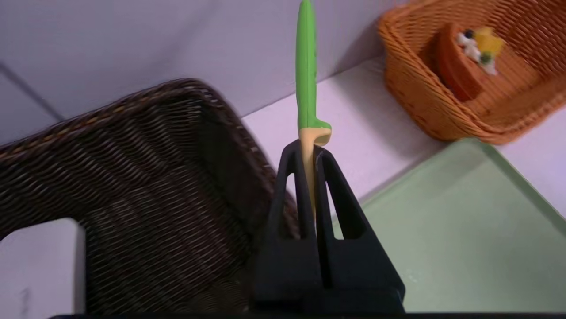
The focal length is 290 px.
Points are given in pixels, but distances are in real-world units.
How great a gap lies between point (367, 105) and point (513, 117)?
0.161 meters

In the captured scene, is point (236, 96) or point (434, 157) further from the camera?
point (434, 157)

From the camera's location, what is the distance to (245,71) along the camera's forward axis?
29.2cm

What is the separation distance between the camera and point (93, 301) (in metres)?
0.251

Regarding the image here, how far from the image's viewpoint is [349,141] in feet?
1.186

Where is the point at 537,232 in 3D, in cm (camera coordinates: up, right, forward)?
(-8.3, 29.8, 33.1)

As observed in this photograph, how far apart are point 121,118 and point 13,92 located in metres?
0.065

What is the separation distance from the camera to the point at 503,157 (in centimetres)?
35.6

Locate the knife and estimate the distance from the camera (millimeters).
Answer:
(305,75), 130 millimeters

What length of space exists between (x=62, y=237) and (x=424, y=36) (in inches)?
19.03

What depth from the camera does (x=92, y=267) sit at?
10.34 inches

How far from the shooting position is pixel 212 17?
21.8 centimetres

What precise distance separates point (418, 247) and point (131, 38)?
0.331 metres

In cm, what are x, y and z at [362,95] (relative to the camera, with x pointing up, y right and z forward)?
(9.1, 11.1, 39.3)

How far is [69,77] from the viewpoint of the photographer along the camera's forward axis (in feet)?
0.636

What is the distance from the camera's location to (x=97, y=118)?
224 millimetres

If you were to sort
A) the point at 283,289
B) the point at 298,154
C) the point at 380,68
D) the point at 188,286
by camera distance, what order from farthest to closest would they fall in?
1. the point at 380,68
2. the point at 188,286
3. the point at 298,154
4. the point at 283,289
